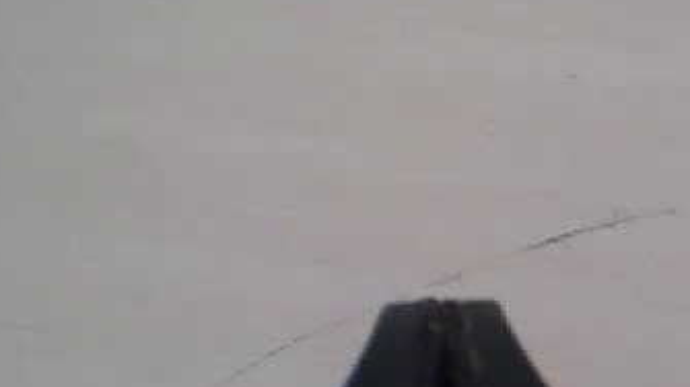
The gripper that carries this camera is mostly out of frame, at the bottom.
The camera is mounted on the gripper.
Is the long scratch near (x=594, y=229) located at the right of the gripper, in this picture?
yes
How far in front of the tool tip does the long scratch near (x=594, y=229) sit along the gripper's axis, ignoring sideways offset? Reply in plain English.
Moving straight along its axis, the tool tip reaches the level of the long scratch near (x=594, y=229) after 24.4 centimetres.
